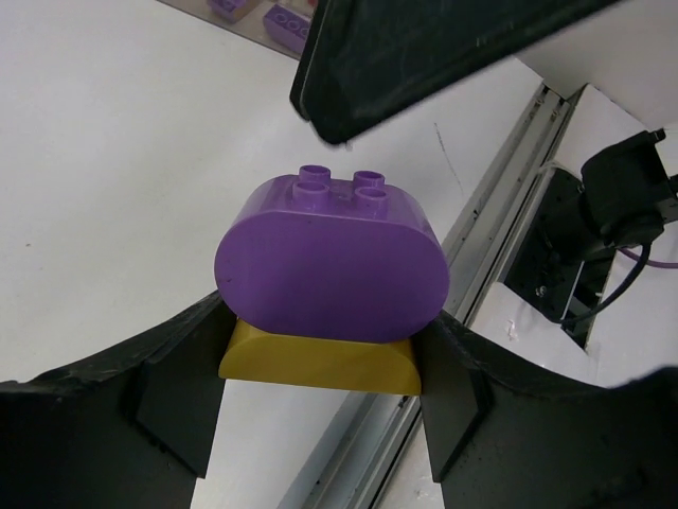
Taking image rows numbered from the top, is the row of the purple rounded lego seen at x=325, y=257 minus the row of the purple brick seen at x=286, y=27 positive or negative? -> positive
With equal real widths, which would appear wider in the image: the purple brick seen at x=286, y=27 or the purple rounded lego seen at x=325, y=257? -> the purple rounded lego
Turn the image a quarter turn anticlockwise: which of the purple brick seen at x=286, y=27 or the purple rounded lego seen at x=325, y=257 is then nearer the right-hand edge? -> the purple rounded lego
